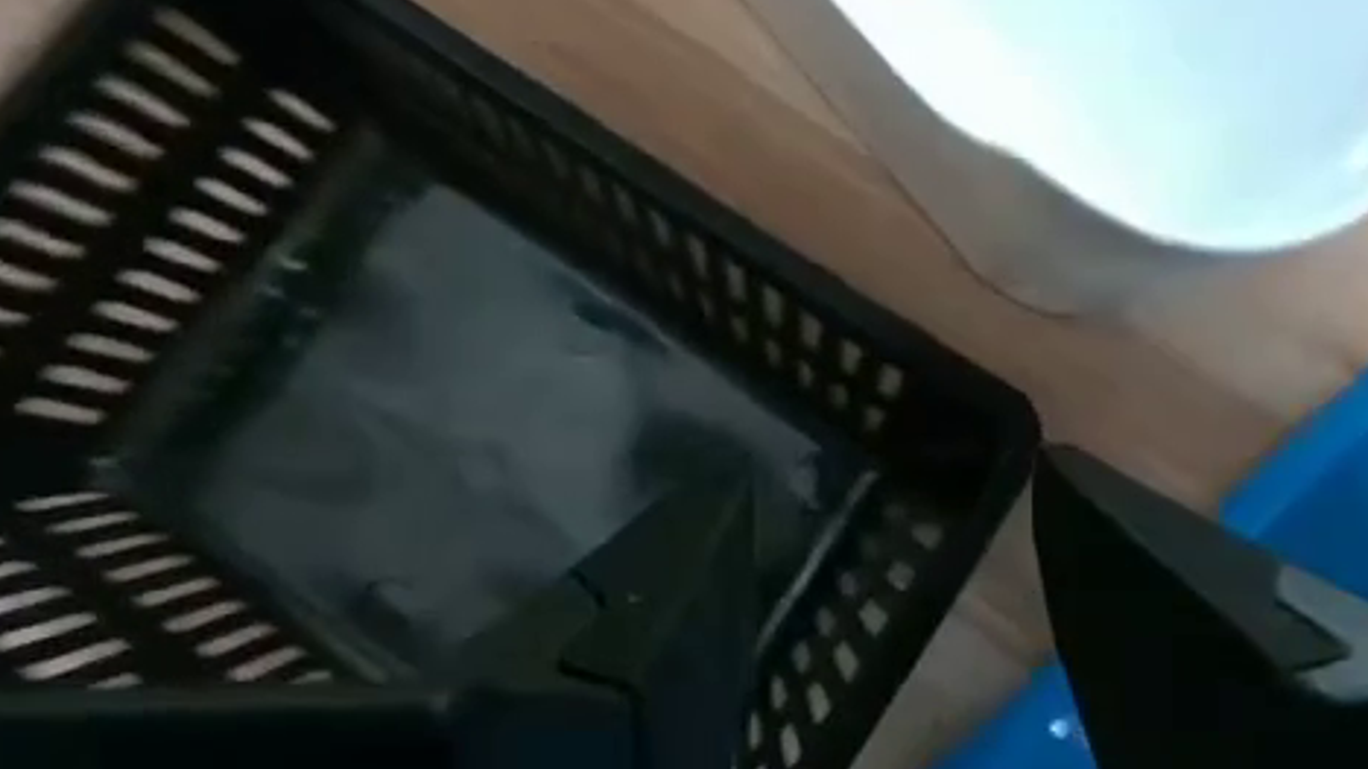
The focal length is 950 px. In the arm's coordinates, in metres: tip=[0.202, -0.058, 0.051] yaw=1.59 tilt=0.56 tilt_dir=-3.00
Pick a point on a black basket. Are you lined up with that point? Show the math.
Black basket: pixel (419, 440)
Going straight down, the gripper lands at: (902, 491)
Gap right in the picture ≈ -0.093 m
Gap up in the picture ≈ 0.010 m
Picture right, in the arm's axes = (cos(yaw), sin(yaw)) = (cos(1.59), sin(1.59)) = (-0.019, 1.000)
Picture up, in the arm's axes = (-sin(yaw), cos(yaw)) = (-1.000, -0.019)
Move = gap right × picture right + gap up × picture up = -0.093 × (-0.019, 1.000) + 0.010 × (-1.000, -0.019) = (-0.008, -0.093) m
Target = tip + move = (0.202, -0.058) + (-0.008, -0.093) = (0.194, -0.151) m
Distance to move = √((-0.008)² + (-0.093)²) = 0.093 m
Lined up (within 0.02 m)? 0.093 ≥ 0.02, so no
